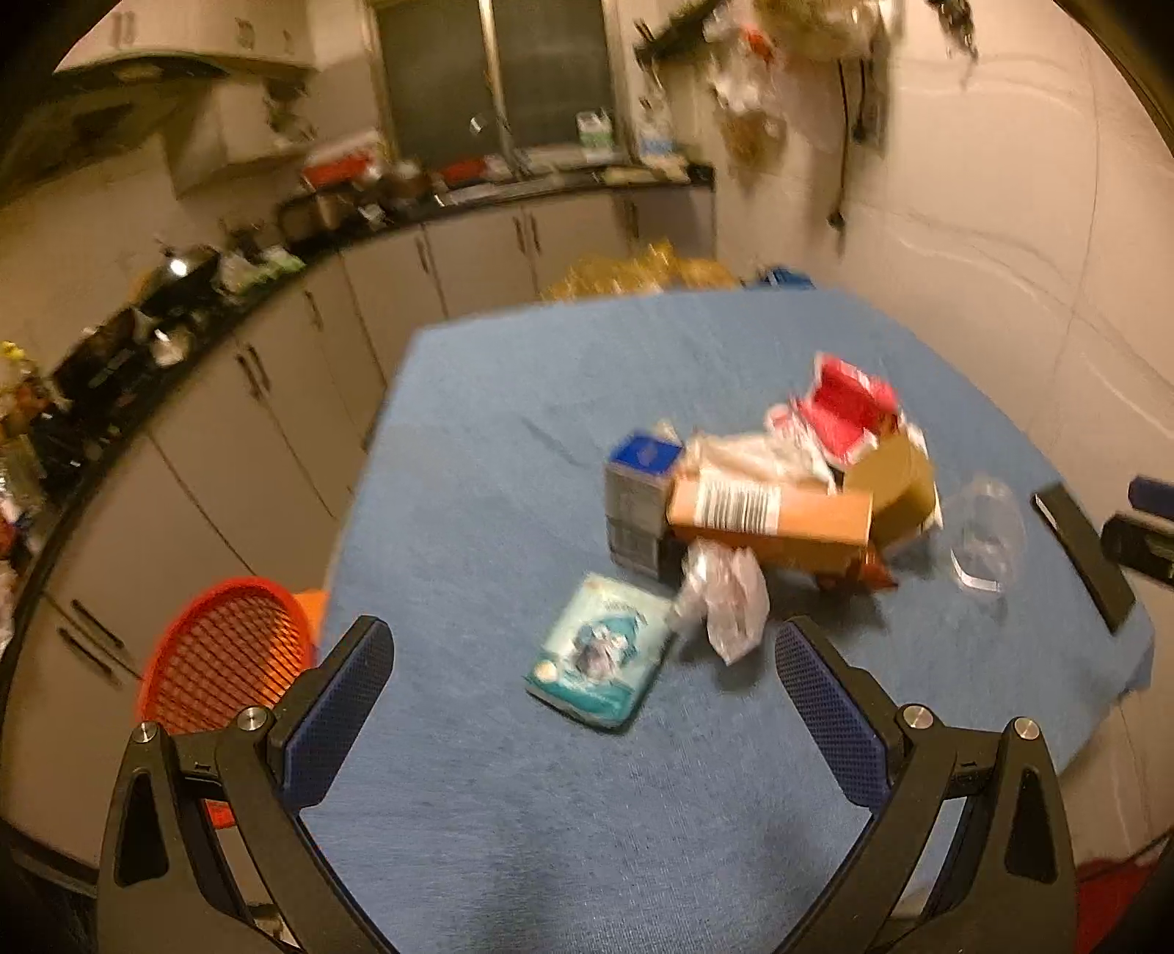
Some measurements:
Find the distance between the teal packet at pixel x=601, y=657 and the orange box at pixel x=792, y=528. I need it in meters.
Answer:
Roughly 0.112 m
To grasp the teal packet at pixel x=601, y=657, what opening width is needed, in meters?
Answer:
Roughly 0.058 m
What depth would a depth sensor at the camera report for the orange box at pixel x=792, y=528, in meters?
Answer:
Roughly 0.196 m
